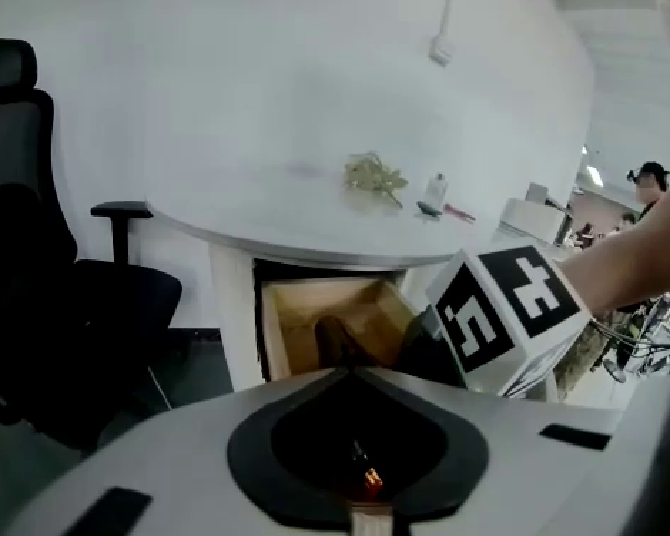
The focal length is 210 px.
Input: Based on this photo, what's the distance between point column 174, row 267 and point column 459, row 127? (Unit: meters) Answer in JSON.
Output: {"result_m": 1.248}
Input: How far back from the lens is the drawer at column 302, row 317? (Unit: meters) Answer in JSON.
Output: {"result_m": 0.339}
